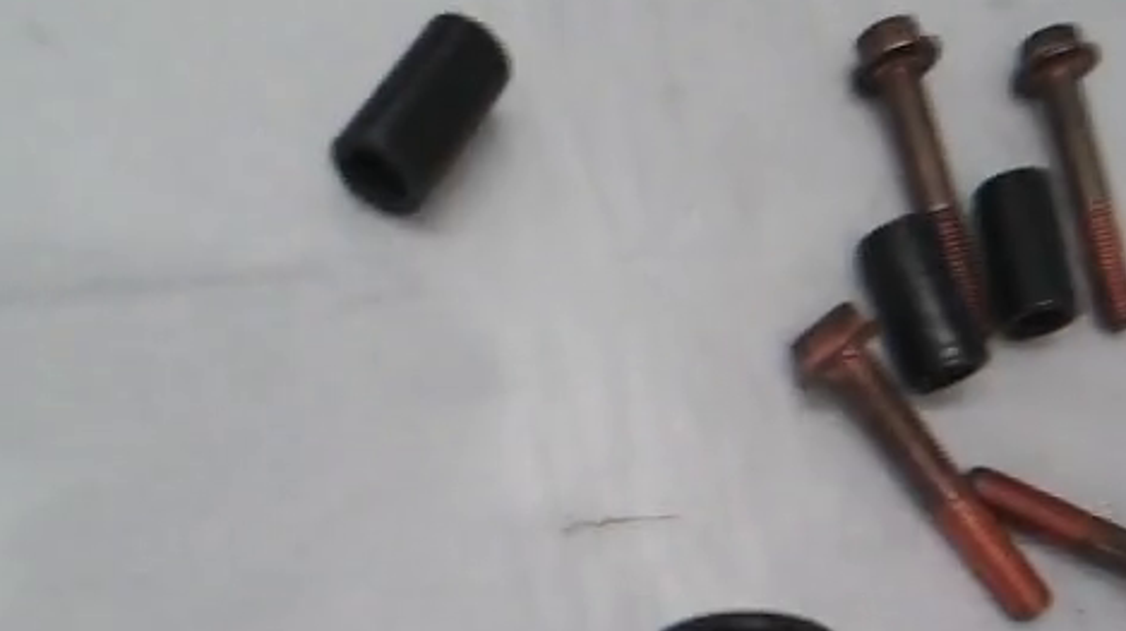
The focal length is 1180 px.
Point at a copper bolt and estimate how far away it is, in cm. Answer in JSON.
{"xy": [831, 353], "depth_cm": 22.0}
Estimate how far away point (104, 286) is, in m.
0.18
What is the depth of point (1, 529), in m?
0.17
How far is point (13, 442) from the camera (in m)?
0.17
